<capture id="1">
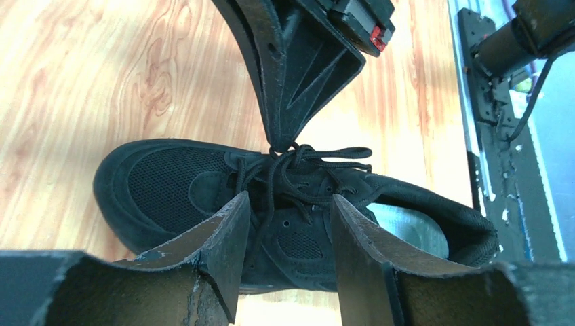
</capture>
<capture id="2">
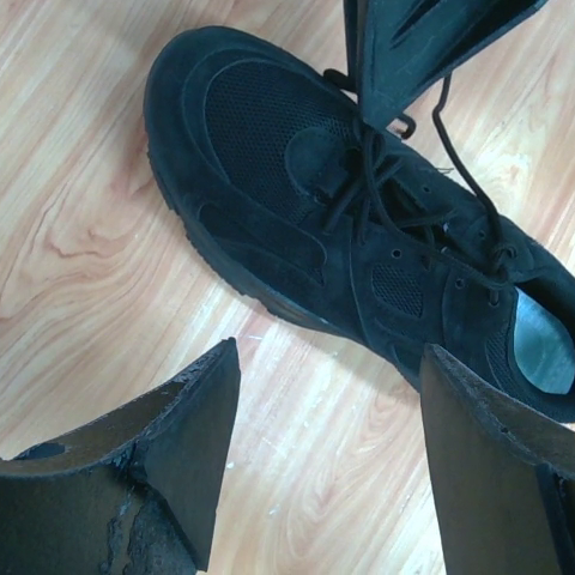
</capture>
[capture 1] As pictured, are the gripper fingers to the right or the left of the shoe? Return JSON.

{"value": "right"}

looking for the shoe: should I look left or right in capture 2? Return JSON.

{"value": "right"}

